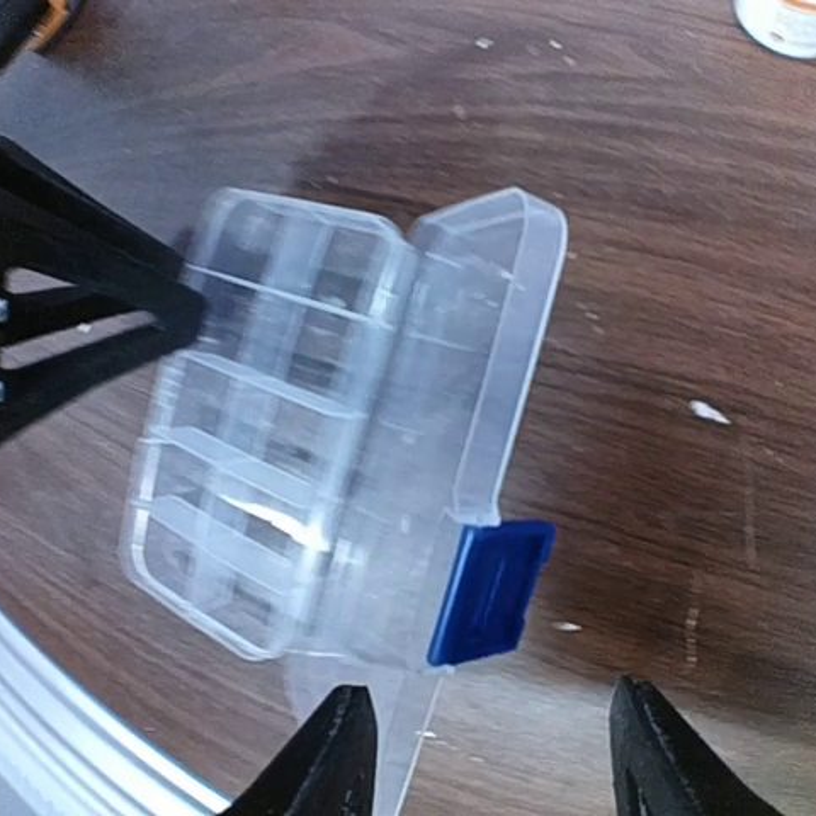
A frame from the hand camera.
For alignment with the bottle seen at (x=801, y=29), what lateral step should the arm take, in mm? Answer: Right 82 millimetres.
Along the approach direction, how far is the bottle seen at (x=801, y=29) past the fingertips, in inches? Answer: ~3.2 inches.
